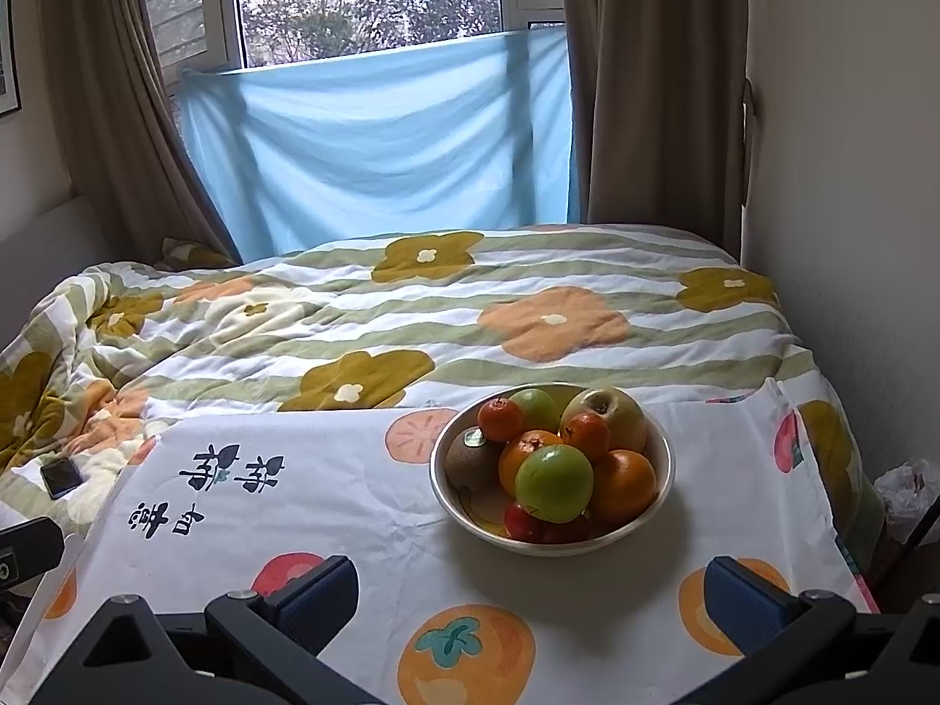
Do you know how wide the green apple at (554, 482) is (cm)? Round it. 5 centimeters
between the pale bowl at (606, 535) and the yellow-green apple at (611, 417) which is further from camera the yellow-green apple
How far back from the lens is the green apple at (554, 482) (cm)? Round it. 37 centimeters
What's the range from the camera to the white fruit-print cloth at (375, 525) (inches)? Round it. 17 inches
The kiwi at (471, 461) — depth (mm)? 432 millimeters
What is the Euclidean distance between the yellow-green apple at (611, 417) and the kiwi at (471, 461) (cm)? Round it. 12 centimeters
